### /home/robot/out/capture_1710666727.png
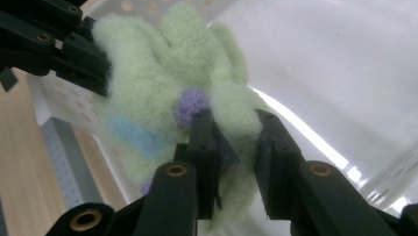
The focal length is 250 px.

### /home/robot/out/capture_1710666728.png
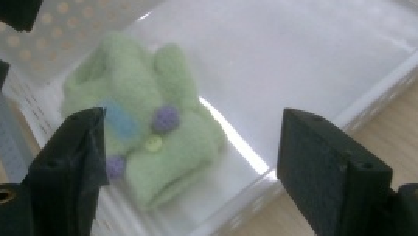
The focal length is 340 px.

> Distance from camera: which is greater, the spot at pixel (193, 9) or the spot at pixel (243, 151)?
That would be the spot at pixel (193, 9).
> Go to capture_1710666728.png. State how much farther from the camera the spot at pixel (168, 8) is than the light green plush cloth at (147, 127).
The spot at pixel (168, 8) is farther by 0.108 m.
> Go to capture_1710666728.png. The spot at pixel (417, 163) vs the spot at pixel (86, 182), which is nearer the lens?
The spot at pixel (86, 182) is nearer.
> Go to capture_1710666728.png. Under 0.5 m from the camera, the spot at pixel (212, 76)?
Yep
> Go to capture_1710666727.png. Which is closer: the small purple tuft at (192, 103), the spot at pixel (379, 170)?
The small purple tuft at (192, 103) is nearer the lens.
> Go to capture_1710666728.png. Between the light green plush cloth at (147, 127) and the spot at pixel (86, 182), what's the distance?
Roughly 0.116 m.
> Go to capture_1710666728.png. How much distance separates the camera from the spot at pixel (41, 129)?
The spot at pixel (41, 129) sits about 0.211 m away.
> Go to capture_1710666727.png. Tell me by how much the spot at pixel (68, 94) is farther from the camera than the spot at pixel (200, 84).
0.076 m behind.
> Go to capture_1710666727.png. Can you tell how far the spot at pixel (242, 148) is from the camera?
The camera is 0.092 m from the spot at pixel (242, 148).
